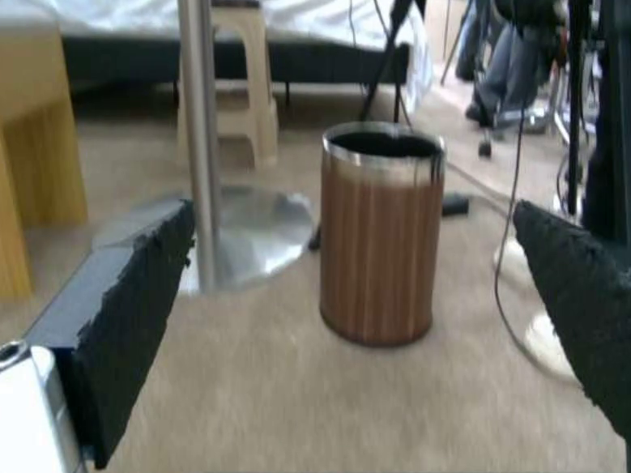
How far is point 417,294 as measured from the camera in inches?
25.90

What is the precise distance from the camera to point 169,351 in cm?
68.0

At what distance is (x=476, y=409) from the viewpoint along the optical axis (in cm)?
57.0

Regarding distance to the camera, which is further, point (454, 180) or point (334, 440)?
point (454, 180)

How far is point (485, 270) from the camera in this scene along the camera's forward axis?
885 mm

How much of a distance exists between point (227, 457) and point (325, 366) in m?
0.19

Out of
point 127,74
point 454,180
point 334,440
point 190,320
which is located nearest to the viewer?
point 334,440

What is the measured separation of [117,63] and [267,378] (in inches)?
70.63

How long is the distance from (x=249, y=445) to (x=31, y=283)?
23.05 inches

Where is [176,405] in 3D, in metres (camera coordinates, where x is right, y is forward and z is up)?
(-0.204, 0.586, -0.185)

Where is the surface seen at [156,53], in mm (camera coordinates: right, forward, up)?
(-777, 1908, 674)

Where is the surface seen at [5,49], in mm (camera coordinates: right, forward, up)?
(-581, 734, 263)

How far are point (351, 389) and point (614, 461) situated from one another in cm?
35.1

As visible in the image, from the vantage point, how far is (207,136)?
3.176 ft

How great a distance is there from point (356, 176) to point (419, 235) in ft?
0.41

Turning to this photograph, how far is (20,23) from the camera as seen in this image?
791 millimetres

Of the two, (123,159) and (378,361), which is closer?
(378,361)

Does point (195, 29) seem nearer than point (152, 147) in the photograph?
Yes

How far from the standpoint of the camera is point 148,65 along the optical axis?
6.332 ft

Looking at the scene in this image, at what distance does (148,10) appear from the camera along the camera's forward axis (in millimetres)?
1823

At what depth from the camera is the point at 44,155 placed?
1.02 m

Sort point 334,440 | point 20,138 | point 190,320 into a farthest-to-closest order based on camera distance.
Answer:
point 20,138
point 190,320
point 334,440

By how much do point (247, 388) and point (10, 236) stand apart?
1.750 ft
